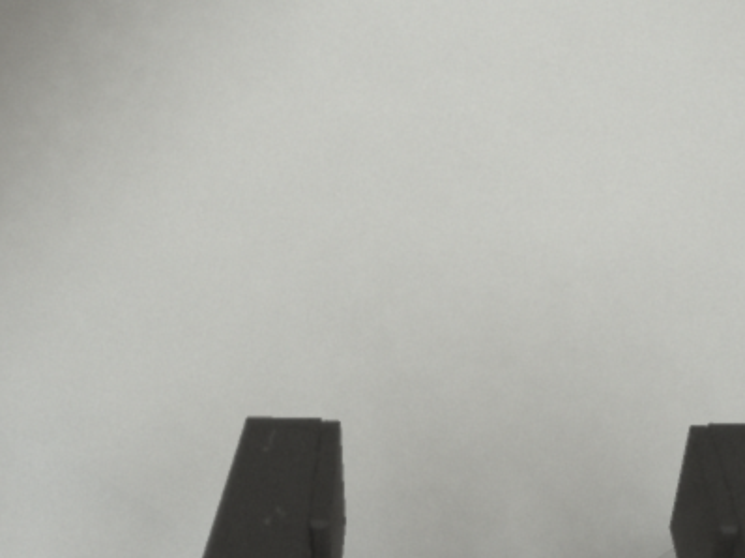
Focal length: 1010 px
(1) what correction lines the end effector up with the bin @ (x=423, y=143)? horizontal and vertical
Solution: 0.012m left, then 0.001m up
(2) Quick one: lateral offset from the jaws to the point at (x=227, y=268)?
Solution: 0.051m left
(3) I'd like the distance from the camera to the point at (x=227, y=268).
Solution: 0.203m
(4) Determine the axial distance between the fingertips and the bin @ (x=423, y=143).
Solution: 0.076m
